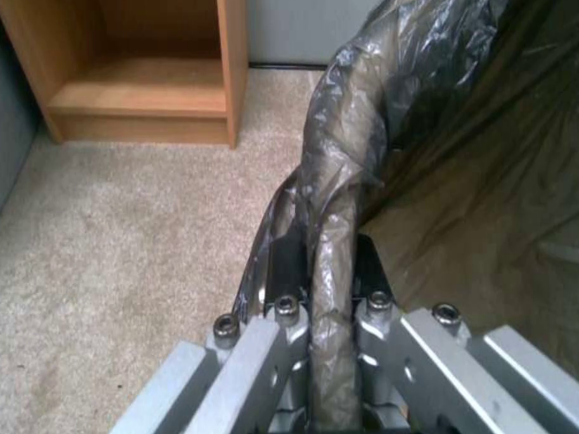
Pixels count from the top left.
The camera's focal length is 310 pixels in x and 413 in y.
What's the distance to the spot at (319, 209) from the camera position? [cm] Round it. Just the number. 12
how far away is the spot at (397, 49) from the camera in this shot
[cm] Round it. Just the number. 12
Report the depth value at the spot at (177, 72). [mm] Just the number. 760
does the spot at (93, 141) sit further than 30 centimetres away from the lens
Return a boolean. True
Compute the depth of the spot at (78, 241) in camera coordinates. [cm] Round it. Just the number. 52
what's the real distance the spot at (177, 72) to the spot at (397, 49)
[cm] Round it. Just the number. 74
